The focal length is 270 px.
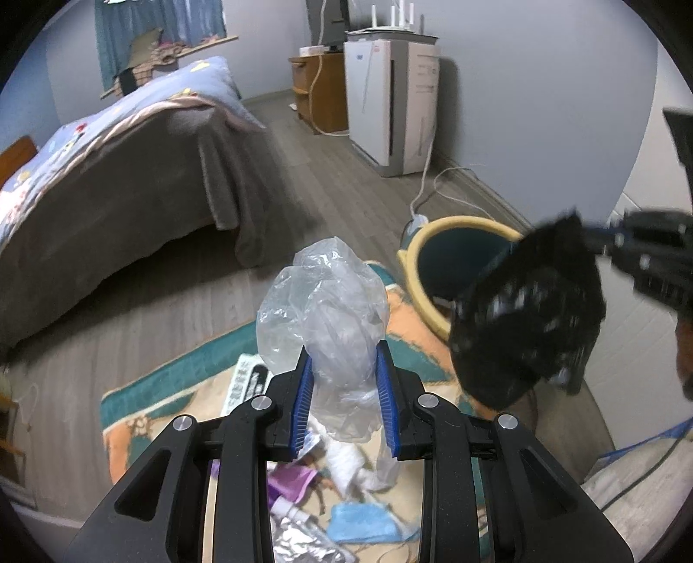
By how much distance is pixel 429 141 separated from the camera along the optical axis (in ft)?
3.069

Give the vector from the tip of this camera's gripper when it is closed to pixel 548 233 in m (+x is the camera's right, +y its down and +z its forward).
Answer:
(0.133, -0.069, 0.006)

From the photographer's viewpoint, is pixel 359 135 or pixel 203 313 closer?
pixel 203 313

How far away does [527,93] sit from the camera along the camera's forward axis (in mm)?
484

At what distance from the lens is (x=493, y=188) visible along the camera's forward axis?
2.672 feet

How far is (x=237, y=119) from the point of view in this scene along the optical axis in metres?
0.545

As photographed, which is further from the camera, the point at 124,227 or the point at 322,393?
the point at 124,227

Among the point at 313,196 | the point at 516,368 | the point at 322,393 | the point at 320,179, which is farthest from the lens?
the point at 320,179

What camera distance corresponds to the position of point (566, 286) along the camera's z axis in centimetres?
13.5

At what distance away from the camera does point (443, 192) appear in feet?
3.089

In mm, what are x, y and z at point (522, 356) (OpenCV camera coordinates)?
(131, 52, 163)

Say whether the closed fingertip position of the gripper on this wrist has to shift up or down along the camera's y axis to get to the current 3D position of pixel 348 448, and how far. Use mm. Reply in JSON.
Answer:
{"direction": "down", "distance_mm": 127}

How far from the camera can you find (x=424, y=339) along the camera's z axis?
31.5 centimetres

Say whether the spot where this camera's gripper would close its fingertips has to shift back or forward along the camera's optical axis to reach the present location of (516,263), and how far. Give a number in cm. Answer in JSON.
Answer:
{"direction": "forward", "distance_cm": 2.4}

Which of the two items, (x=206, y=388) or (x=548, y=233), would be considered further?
(x=206, y=388)

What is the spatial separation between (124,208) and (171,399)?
550mm

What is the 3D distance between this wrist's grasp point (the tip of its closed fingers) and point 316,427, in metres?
0.177

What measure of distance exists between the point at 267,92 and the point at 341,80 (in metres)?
1.825

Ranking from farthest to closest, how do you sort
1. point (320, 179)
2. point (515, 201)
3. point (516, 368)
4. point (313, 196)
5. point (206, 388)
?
point (320, 179) → point (313, 196) → point (515, 201) → point (206, 388) → point (516, 368)

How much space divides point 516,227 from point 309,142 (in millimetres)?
1130

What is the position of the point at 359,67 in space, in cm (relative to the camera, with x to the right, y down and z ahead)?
(4.8, -86.1, 78.8)

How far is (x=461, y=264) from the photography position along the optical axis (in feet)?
1.587

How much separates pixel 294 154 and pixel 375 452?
4.342ft

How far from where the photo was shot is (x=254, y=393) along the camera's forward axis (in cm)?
25.8

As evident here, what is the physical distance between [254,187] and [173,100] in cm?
36.2

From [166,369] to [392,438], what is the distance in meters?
0.356

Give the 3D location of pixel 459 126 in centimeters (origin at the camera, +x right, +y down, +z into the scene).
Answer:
(43.4, -61.7, 83.3)
